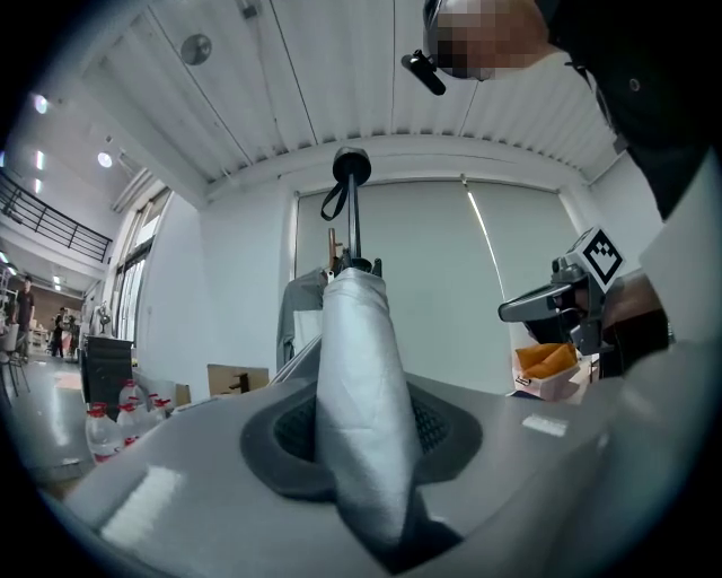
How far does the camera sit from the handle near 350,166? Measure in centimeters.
I'd say 14.8 cm.
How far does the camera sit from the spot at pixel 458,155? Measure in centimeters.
I'd say 132.7 cm.
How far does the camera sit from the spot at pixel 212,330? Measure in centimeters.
I'd say 109.9 cm.
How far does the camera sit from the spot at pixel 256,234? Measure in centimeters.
I'd say 127.3 cm.
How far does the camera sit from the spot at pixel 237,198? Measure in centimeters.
I'd say 142.5 cm.
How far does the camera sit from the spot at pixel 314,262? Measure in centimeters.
I'd say 138.2 cm.
